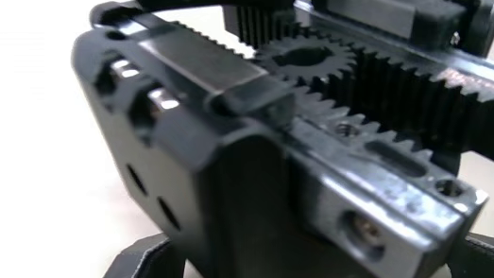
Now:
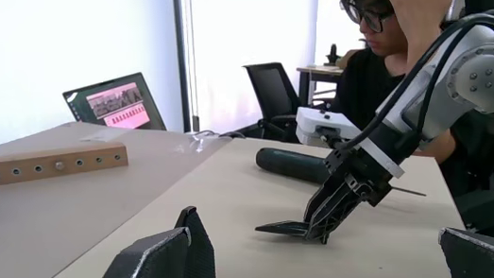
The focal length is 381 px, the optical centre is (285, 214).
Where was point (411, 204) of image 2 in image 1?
out of view
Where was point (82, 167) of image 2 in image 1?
out of view
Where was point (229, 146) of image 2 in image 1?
out of view
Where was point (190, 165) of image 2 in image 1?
out of view
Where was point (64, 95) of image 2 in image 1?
out of view
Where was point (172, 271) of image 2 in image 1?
on the gripper
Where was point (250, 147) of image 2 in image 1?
out of view
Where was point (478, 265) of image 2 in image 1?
on the gripper
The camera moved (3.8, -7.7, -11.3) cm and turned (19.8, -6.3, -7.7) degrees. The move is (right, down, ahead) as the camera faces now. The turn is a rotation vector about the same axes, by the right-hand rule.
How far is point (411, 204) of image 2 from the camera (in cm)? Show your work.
Same point in image 1: out of view, so can't triangulate
Estimated depth ≈ 50.4 cm
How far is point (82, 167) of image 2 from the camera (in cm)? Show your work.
Same point in image 1: out of view, so can't triangulate
Estimated depth ≈ 55.8 cm
